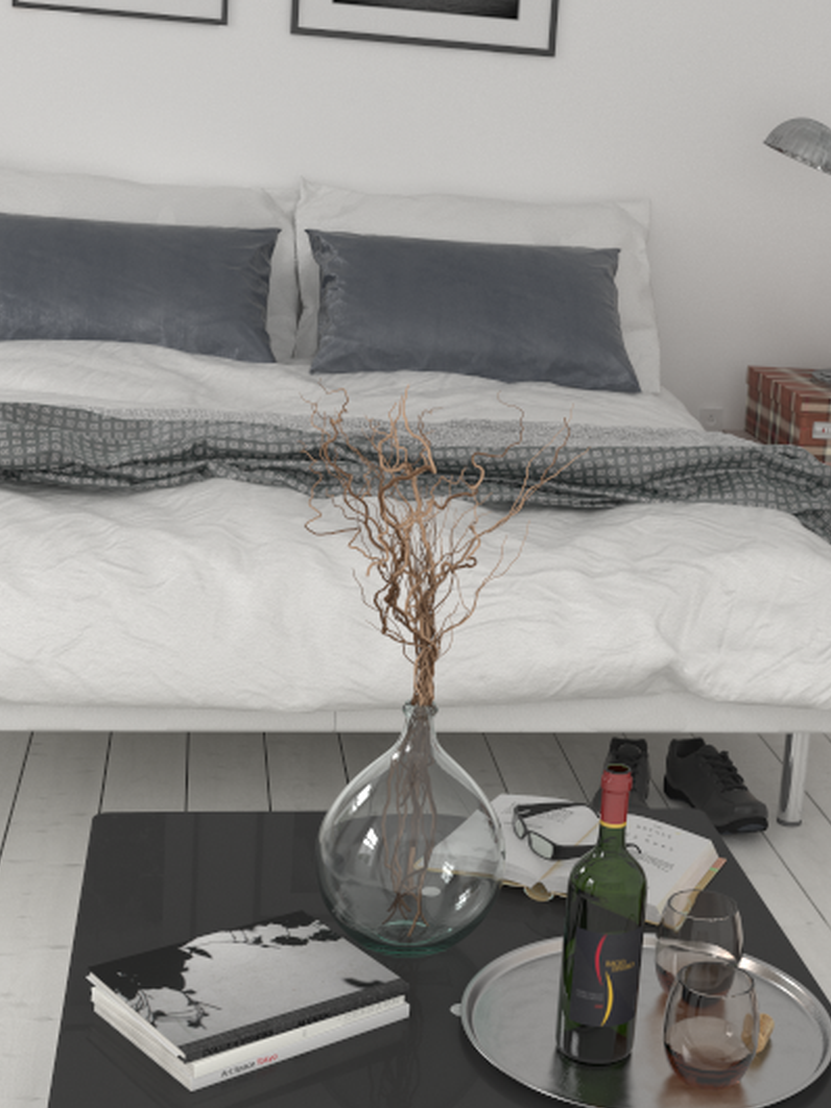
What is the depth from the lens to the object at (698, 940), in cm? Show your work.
Edges: (668, 901), (668, 993)
Real span across the view ≈ 10.0 cm
Apparent span = 993 − 901 = 92 px
Focal length ≈ 1850 px
Distance from the camera = focal length × real span / apparent span = 1850 × 10.0 / 92 = 201.1 cm
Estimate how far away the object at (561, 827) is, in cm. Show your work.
Edges: (513, 816), (599, 816)
Real span across the view ≈ 10.8 cm
Apparent span = 599 − 513 = 86 px
Distance from the camera = focal length × real span / apparent span = 1850 × 10.8 / 86 = 232.3 cm
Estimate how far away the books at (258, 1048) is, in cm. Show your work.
Edges: (93, 1003), (410, 1010)
Real span across the view ≈ 32.6 cm
Apparent span = √((410 − 93)² + (1010 − 1003)²) = 317 px
Distance from the camera = focal length × real span / apparent span = 1850 × 32.6 / 317 = 190.3 cm
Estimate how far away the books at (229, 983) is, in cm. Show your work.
Edges: (90, 969), (405, 993)
Real span across the view ≈ 32.6 cm
Apparent span = √((405 − 90)² + (993 − 969)²) = 316 px
Distance from the camera = focal length × real span / apparent span = 1850 × 32.6 / 316 = 190.9 cm
